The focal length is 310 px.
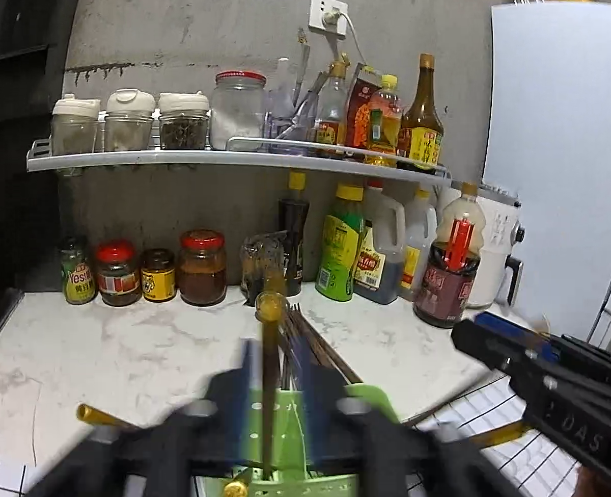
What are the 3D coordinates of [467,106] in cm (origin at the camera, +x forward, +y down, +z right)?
(74.8, -40.9, 46.9)

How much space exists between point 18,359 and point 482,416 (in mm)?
714

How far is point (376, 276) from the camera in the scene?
66.4 centimetres

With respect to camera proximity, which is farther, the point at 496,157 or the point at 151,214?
the point at 496,157

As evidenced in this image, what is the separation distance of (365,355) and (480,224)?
344 millimetres

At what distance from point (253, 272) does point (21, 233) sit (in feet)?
1.62

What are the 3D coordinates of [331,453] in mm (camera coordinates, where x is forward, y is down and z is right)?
(62, 47, 7)

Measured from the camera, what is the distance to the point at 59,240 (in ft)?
1.54

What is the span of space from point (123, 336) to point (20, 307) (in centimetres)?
26.6

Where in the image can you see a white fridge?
[568,158]

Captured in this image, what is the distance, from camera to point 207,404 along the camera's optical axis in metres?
0.07

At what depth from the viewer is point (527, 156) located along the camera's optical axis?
0.68m

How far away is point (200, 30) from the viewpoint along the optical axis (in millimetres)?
464

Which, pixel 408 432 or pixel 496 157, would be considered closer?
pixel 408 432

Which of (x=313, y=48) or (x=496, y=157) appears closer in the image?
(x=313, y=48)

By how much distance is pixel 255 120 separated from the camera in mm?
491

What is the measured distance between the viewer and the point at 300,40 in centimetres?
54.1

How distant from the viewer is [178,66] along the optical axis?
47.6cm
